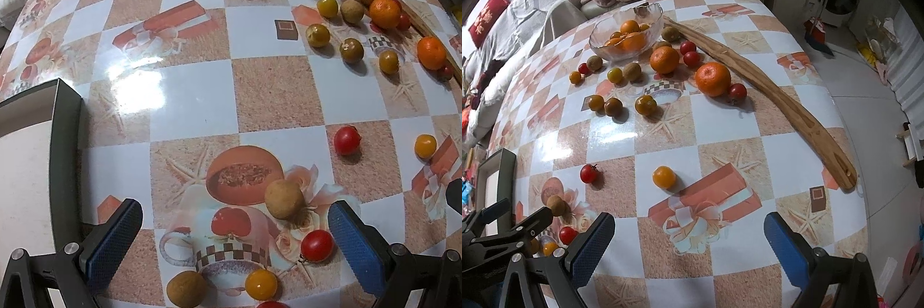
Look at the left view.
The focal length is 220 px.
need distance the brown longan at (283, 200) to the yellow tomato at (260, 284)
about 2.3 in
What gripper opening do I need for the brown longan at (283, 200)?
about 0.9 in
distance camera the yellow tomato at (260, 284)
about 4.6 in
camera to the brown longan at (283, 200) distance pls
about 5.0 in
